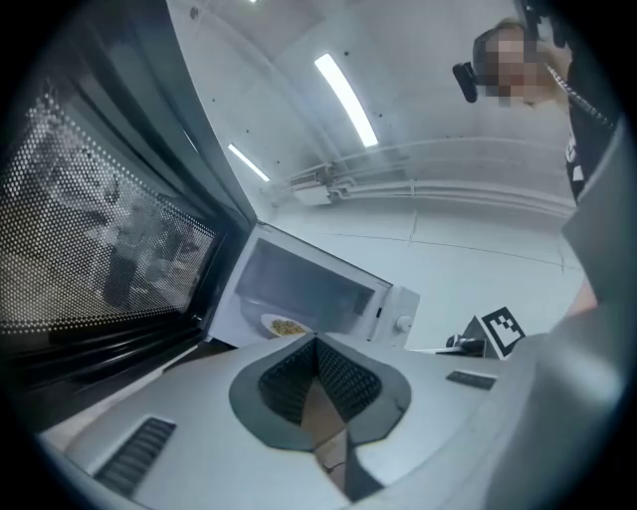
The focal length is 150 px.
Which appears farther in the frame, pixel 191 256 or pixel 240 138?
pixel 240 138

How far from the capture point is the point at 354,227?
281.4cm

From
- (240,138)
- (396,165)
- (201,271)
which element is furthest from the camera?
(240,138)

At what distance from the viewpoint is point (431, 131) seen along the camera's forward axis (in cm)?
157.5

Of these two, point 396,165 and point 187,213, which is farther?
point 396,165

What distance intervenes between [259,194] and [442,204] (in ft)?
15.16

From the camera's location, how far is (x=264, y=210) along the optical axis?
4.51 meters

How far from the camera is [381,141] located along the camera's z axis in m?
2.11

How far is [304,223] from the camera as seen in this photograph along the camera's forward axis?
3715 mm

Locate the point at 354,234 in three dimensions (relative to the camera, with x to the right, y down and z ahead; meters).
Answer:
(0.663, -0.371, 2.741)

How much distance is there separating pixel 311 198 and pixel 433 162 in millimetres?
2602

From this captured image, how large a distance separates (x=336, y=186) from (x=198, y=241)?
9.920 ft

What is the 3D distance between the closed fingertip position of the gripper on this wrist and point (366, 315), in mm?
252

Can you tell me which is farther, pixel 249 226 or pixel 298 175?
pixel 298 175

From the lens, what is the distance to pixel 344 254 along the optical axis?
2.65 metres

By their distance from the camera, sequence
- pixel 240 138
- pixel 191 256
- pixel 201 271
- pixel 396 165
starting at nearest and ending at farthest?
pixel 191 256 < pixel 201 271 < pixel 396 165 < pixel 240 138

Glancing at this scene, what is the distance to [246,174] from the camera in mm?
3703

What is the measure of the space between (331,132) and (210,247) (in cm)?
299.4

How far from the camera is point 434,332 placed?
142.6cm

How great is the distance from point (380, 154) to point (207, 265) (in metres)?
3.05

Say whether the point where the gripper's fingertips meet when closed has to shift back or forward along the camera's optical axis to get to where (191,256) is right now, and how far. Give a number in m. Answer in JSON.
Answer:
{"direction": "forward", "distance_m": 0.038}

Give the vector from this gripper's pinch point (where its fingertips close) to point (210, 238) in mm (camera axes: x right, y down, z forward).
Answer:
(-148, -74, 60)

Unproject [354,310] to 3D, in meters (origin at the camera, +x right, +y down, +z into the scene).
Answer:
(0.092, 0.145, 0.371)

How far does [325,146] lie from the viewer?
2536mm

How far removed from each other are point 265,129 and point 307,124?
1040mm

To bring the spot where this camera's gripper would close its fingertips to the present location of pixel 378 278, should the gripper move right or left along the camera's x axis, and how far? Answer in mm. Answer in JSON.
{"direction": "right", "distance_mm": 132}

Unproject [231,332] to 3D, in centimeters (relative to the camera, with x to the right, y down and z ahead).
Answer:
(-16.2, 14.4, 23.7)
